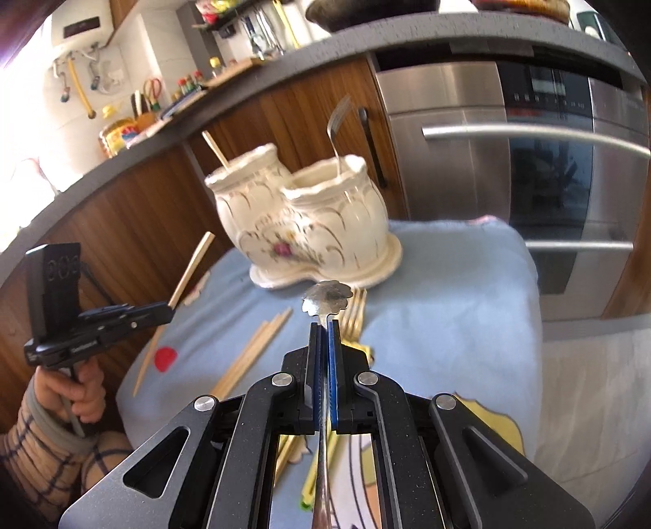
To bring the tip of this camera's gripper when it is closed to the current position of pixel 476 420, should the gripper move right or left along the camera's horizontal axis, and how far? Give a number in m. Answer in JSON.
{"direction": "right", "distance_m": 0.044}

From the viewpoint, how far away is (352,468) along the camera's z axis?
12.4cm

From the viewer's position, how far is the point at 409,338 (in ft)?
0.628

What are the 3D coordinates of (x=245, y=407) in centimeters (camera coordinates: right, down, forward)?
(-2.4, 4.1, 6.3)

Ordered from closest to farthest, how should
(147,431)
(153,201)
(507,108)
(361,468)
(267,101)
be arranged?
(361,468)
(147,431)
(507,108)
(267,101)
(153,201)

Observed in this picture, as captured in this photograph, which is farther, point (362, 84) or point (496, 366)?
point (362, 84)

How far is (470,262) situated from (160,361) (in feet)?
1.264

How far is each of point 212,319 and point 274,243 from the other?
13.9 cm

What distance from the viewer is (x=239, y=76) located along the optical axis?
0.330 m

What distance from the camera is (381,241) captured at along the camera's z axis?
224 mm

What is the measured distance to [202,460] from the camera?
0.148 ft

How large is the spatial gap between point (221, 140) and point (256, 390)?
56.5 centimetres

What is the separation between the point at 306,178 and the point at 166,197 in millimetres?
434

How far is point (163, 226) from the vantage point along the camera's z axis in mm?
482

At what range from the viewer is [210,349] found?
0.253 m

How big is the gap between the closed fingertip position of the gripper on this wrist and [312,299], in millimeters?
23

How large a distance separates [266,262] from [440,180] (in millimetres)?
327

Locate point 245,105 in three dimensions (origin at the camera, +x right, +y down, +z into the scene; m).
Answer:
(-0.161, -0.326, 0.402)

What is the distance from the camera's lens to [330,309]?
130 millimetres

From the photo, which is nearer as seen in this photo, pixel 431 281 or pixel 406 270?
pixel 431 281

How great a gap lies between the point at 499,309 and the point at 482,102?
320 millimetres

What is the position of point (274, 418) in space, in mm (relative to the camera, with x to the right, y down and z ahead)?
(-16, 46, 66)

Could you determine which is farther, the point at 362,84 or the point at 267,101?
the point at 267,101

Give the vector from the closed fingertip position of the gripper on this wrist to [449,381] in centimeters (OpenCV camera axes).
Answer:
(8.6, 4.3, 2.0)

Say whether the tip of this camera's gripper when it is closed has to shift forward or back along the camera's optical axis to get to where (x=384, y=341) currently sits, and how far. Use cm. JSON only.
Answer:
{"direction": "forward", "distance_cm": 6.9}

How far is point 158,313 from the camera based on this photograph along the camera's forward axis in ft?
0.624

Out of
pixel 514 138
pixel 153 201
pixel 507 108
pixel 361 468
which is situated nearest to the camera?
pixel 361 468
